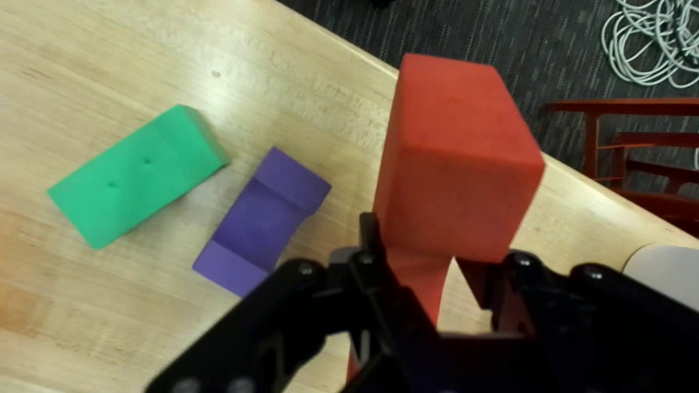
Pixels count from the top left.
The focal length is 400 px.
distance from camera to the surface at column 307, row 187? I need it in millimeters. 205 millimeters
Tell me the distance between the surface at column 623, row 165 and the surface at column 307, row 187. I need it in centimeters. 138.9 centimeters
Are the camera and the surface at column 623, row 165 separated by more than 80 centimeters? yes
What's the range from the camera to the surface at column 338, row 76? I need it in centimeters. 23.7 centimeters
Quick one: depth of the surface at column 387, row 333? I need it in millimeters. 86 millimeters
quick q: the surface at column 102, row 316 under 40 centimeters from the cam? yes
